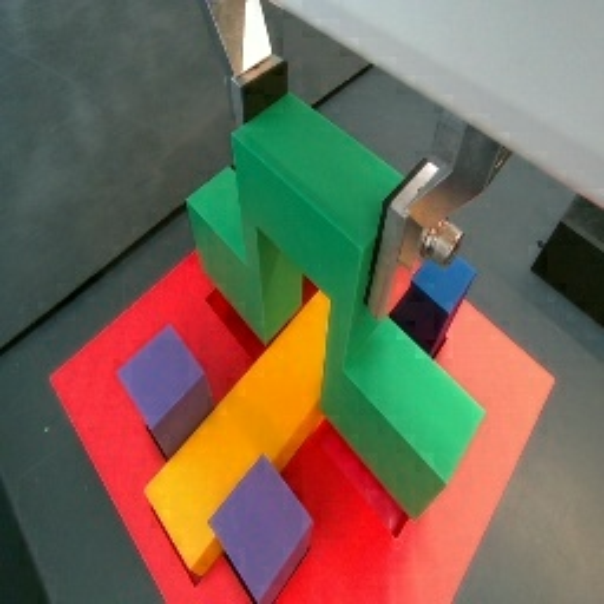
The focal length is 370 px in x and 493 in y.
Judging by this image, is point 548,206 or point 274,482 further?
point 548,206

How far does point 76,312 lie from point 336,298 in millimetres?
273

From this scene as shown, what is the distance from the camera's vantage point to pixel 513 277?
1.120 feet

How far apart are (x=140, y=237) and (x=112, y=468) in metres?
0.20

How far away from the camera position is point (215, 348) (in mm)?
242

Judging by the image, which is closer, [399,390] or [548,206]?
[399,390]

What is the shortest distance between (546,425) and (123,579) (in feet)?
1.01

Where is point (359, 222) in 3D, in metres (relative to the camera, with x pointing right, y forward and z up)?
(0.021, 0.118, 0.020)

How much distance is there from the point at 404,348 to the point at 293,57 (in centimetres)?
35.0

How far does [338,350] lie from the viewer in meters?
0.15

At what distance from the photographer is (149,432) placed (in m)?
0.21

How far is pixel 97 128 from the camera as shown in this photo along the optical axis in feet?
1.06

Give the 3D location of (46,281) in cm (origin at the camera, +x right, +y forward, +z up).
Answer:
(-21.0, 30.8, 1.4)

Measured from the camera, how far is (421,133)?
0.43m

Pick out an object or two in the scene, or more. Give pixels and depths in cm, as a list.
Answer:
- blue block [432, 296]: 19.5 cm
- long yellow bar [246, 425]: 19.0 cm
- red board [104, 355]: 23.8 cm

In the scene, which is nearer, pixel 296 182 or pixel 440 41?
pixel 440 41

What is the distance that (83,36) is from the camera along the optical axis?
312 mm

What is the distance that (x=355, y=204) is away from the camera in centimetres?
12.2
